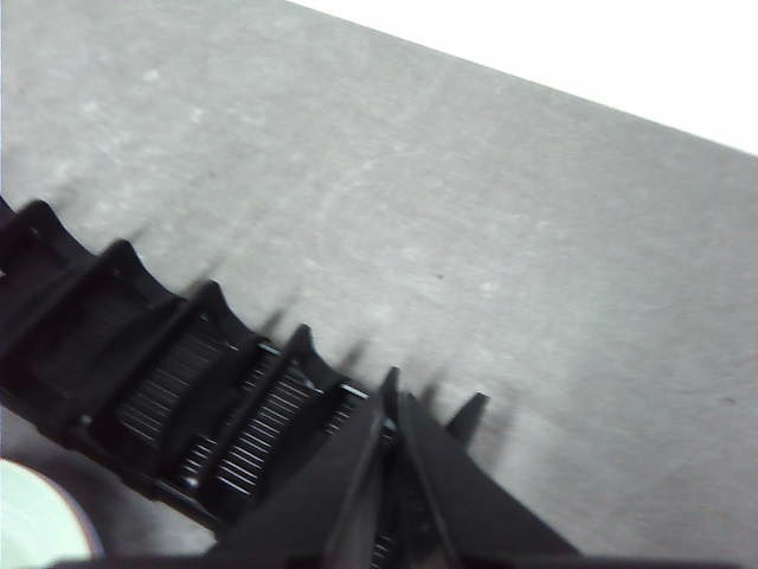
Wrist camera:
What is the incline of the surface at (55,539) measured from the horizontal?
41 degrees.
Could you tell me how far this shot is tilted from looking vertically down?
35 degrees.
